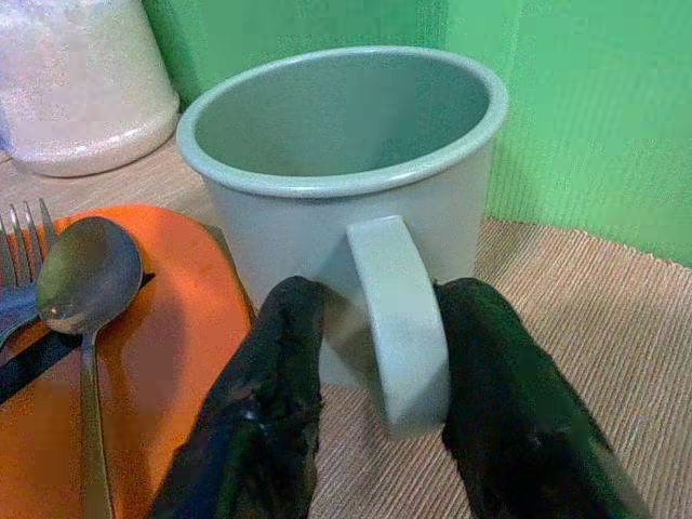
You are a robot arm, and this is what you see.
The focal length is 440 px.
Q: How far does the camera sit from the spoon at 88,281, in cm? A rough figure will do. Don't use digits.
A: eighteen centimetres
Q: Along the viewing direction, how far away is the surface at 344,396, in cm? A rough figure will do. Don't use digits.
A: fourteen centimetres
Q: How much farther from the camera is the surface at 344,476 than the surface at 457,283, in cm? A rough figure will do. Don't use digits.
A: four centimetres
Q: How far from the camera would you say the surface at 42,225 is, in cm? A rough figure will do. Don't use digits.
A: twenty-two centimetres
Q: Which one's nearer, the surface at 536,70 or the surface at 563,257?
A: the surface at 536,70
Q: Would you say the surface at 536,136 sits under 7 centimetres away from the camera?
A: no
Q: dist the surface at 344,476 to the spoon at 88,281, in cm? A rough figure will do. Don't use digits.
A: thirteen centimetres
